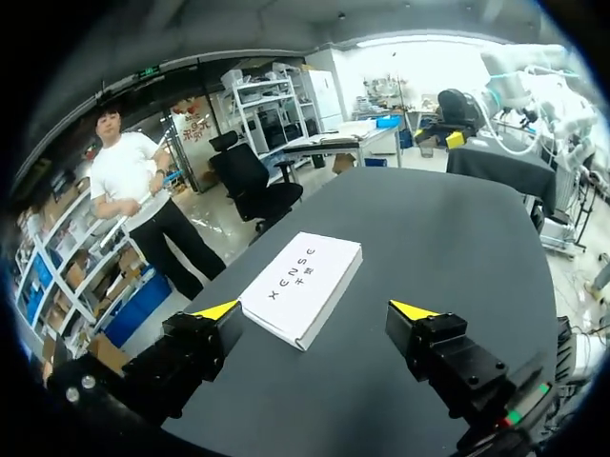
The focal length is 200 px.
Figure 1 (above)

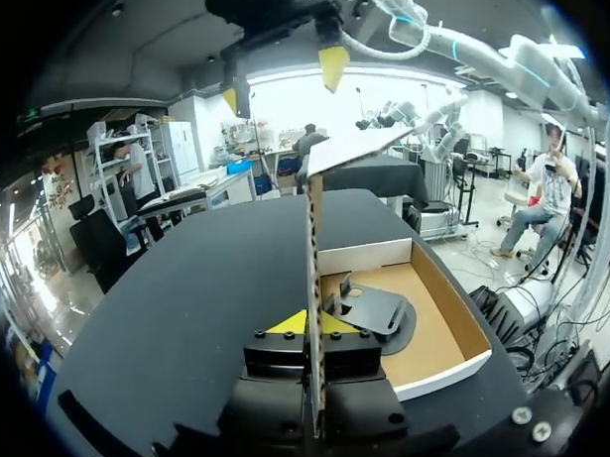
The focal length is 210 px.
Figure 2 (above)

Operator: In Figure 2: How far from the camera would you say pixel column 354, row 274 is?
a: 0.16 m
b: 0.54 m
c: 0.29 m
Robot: c
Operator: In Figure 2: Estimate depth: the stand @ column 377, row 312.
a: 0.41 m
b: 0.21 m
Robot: b
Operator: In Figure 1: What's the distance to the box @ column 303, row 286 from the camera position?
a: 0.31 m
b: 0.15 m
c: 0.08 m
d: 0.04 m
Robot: a
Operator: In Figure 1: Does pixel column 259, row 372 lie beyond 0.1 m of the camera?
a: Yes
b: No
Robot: a
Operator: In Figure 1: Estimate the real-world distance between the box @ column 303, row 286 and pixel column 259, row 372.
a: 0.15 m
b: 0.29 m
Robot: a
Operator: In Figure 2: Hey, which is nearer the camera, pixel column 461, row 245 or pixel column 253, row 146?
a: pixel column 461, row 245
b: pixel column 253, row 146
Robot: a
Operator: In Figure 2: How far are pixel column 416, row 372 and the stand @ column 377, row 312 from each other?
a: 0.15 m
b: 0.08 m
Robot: b
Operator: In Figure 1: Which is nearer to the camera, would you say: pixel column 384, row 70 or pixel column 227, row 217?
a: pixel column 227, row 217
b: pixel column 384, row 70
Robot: a
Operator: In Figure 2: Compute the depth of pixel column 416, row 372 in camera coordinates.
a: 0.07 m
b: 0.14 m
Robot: b
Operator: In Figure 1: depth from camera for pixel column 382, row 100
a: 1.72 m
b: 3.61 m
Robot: b
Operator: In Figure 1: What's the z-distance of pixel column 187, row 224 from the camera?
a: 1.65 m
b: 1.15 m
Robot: b
